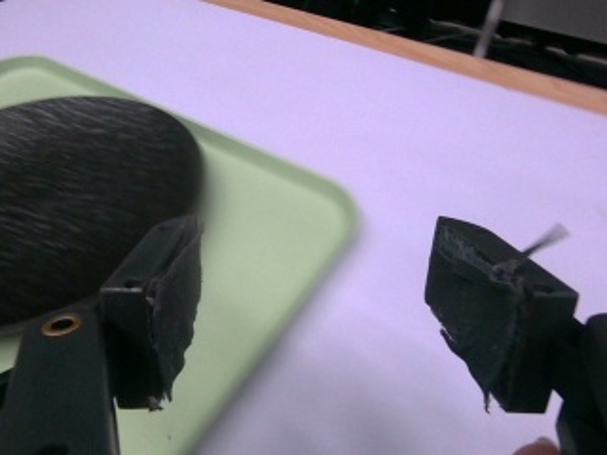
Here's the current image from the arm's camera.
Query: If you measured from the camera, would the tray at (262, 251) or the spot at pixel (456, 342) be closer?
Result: The spot at pixel (456, 342).
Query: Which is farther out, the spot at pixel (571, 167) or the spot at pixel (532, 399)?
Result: The spot at pixel (571, 167).
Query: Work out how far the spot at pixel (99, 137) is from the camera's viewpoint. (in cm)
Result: 29 cm.
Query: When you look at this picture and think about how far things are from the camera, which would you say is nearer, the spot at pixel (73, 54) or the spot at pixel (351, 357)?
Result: The spot at pixel (351, 357).
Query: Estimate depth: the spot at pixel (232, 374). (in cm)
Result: 20 cm.
